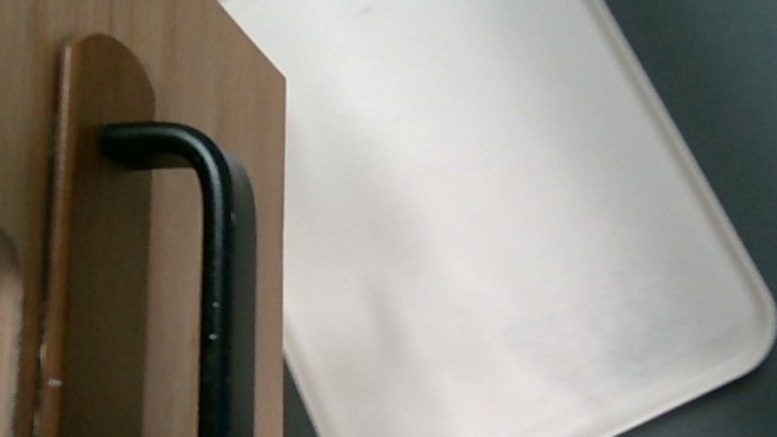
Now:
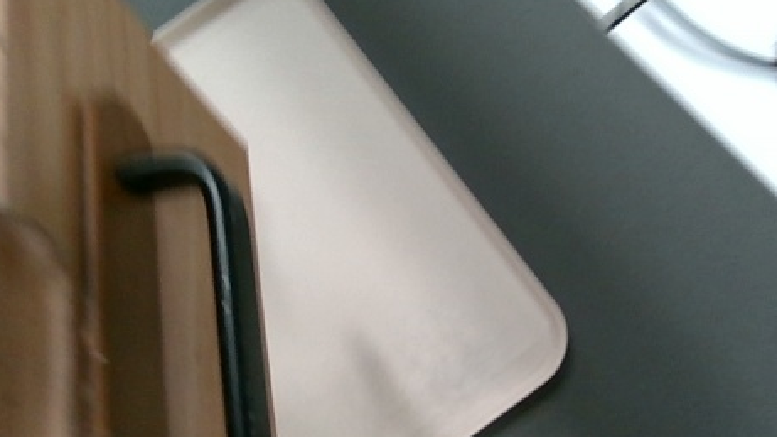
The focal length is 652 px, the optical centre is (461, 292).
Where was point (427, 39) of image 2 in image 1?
out of view
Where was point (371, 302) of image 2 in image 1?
[554, 252]
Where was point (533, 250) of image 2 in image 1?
[747, 222]
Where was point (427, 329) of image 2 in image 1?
[614, 292]
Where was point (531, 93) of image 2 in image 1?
[772, 37]
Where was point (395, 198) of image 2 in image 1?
[595, 138]
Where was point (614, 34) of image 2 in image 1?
out of view
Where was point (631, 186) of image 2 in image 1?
out of view
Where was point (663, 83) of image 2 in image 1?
out of view
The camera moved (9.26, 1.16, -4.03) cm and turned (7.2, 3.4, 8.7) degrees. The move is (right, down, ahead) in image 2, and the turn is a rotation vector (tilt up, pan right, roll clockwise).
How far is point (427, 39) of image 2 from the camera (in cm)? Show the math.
Same point in image 1: out of view, so can't triangulate
Depth by eye ≈ 47.5 cm
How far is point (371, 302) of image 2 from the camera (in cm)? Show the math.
Same point in image 1: (554, 252)
Lens distortion: small
Without the rotation = (554, 252) rotated by (-7.2, -3.4, -8.7) degrees = (514, 323)
Shift in x = 514 - 371 = 143 px
Pixels from centre = 514 - 461 = 53 px
Depth = (focal length * move right - pixels from centre * move ahead) / shift = (652 * 9.26 - 53 * (-4.03)) / 143 = (6037.52 - (-213.59)) / 143 = 6251.11 / 143 = 43.7 cm
